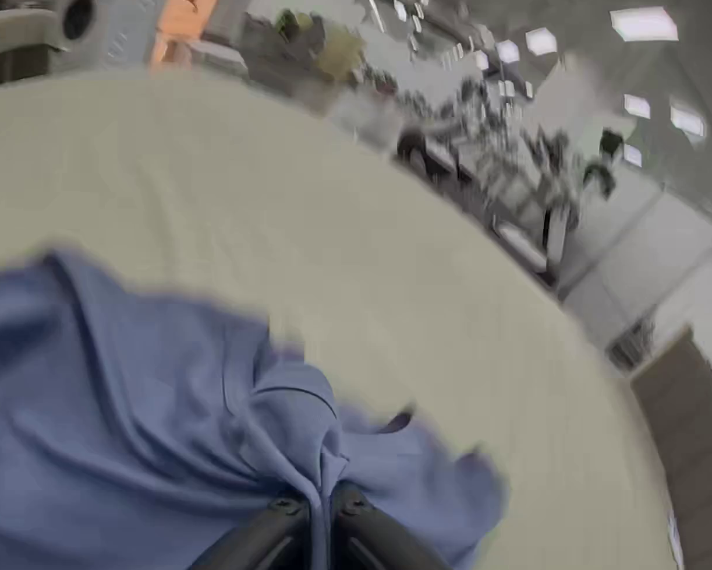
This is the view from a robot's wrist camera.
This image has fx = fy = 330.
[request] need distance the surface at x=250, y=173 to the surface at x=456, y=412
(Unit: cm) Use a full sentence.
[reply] Taking depth into account, the surface at x=250, y=173 and the surface at x=456, y=412 are 38.8 cm apart.
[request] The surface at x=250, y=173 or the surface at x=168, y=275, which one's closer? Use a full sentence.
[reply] Of the surface at x=168, y=275 and the surface at x=250, y=173, the shallower in depth is the surface at x=168, y=275.
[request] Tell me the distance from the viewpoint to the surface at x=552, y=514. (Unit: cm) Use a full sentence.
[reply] The image puts the surface at x=552, y=514 at a depth of 29.3 cm.
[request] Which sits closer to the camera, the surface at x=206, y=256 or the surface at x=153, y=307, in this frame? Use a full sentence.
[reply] Checking the surface at x=206, y=256 against the surface at x=153, y=307, the one with less depth is the surface at x=153, y=307.
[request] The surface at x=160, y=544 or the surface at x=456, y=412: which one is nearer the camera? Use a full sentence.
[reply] For the surface at x=160, y=544 versus the surface at x=456, y=412, closer to the camera is the surface at x=160, y=544.
